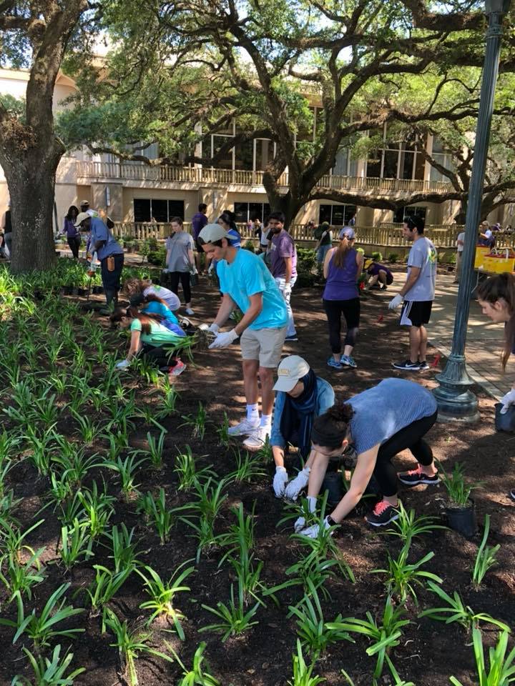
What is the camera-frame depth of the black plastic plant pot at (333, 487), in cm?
319.3
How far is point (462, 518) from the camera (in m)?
3.020
